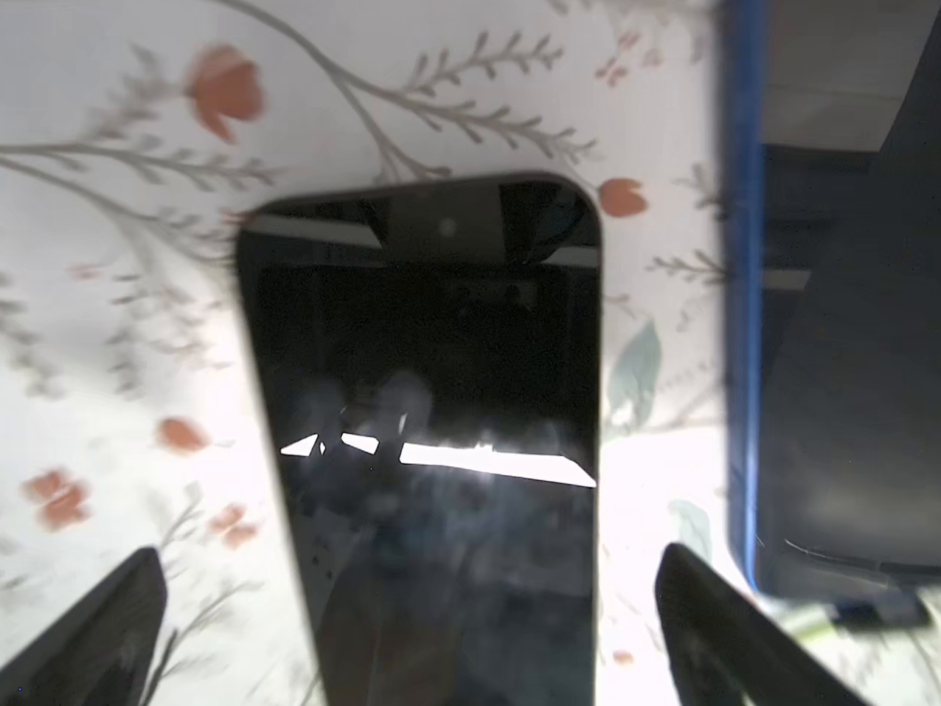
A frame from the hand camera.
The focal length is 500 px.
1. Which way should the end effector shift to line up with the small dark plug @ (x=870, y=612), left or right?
right
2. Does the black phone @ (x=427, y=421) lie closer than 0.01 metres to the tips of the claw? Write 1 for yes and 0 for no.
0
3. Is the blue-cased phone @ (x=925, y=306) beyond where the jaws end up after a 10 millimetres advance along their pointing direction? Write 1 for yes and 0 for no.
1
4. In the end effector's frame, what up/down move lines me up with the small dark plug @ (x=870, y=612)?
down: 1.2 inches
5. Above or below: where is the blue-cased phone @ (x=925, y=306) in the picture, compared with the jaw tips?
above
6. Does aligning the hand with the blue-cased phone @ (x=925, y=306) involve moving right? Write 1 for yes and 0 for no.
1
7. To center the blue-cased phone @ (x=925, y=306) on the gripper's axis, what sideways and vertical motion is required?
right: 3.9 inches, then up: 1.7 inches
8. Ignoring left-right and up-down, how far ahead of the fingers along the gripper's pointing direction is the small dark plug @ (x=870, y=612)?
0.4 inches
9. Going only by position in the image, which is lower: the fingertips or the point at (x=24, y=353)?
the fingertips
